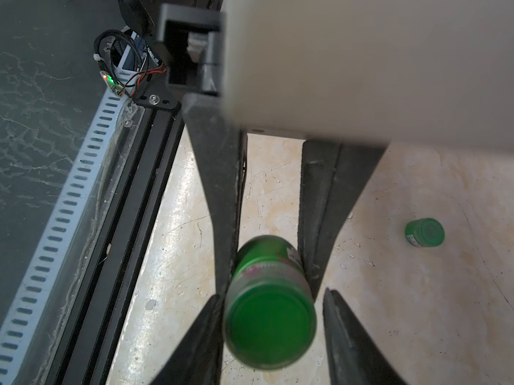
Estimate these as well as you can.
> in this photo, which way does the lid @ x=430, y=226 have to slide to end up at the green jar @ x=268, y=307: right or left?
left
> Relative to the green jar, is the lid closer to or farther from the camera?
farther
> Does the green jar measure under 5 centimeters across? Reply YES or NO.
YES.
